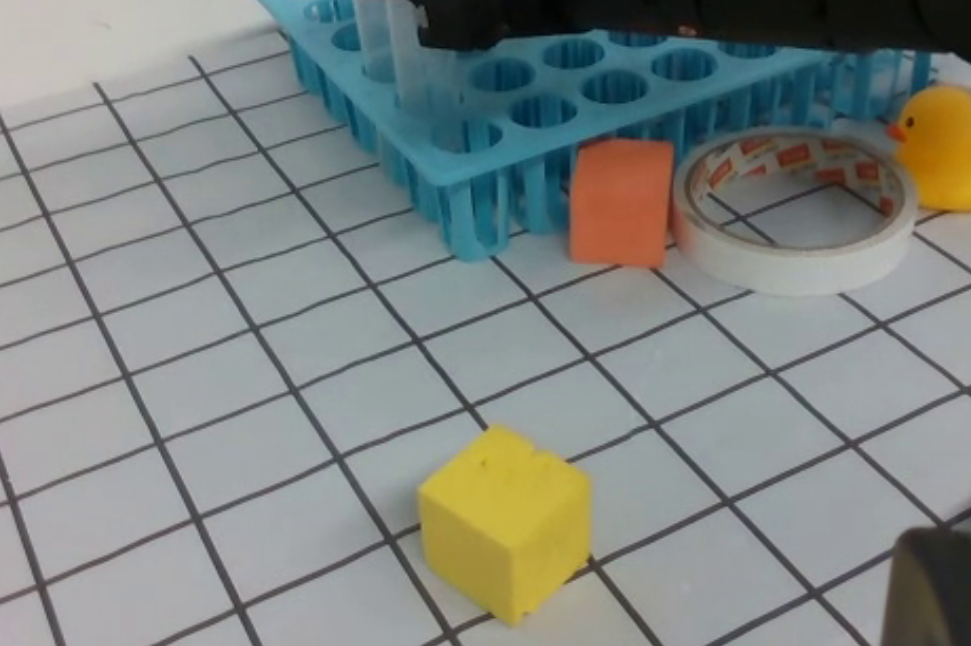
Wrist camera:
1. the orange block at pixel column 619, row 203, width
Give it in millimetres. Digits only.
37
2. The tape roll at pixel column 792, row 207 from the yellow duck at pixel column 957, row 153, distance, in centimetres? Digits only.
7
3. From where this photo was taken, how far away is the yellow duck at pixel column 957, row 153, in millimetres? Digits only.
504
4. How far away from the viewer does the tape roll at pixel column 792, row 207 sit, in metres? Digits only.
0.52
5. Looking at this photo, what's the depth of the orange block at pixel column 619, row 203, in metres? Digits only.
0.48
